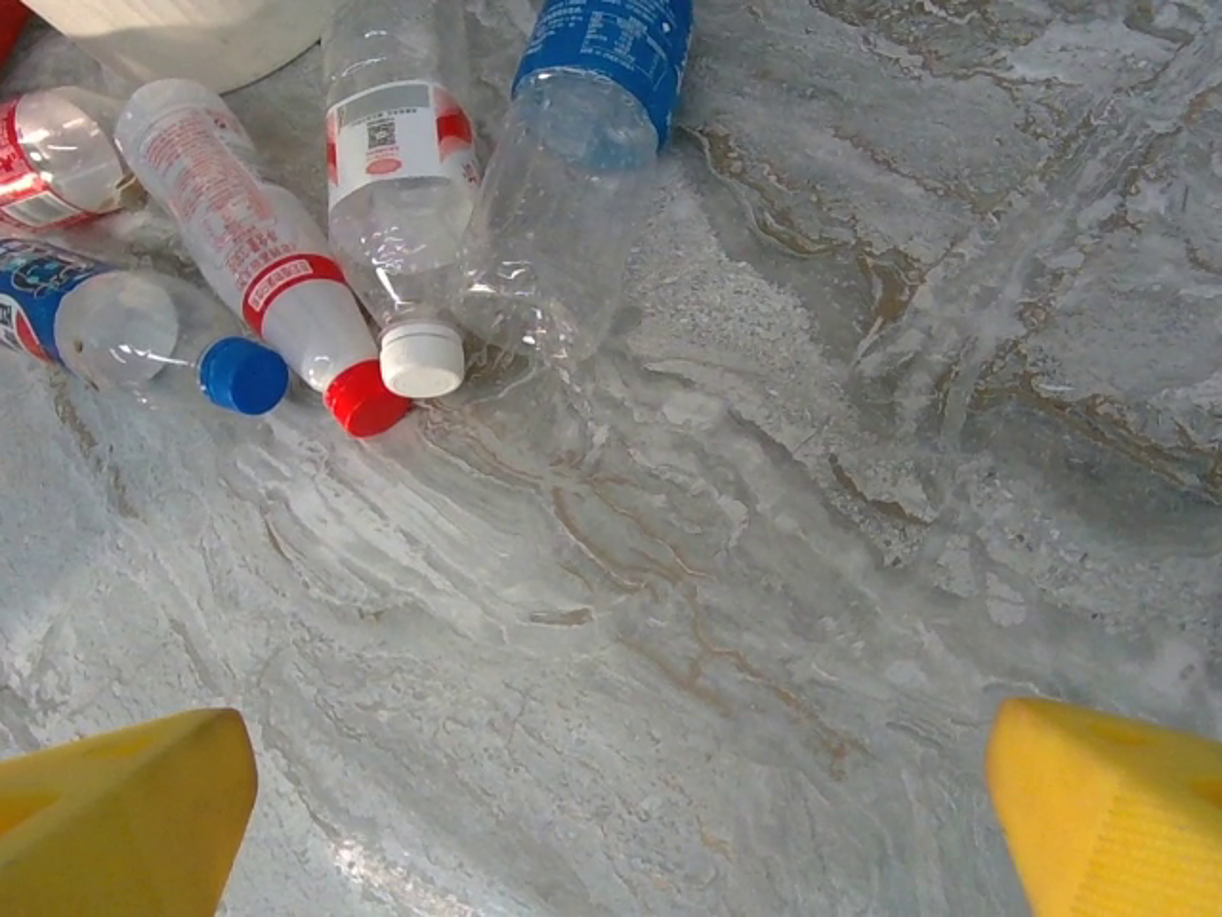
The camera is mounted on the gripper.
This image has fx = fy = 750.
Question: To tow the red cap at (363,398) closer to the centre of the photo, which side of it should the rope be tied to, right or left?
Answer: Right

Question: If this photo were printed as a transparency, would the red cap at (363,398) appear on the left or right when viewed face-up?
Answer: Left

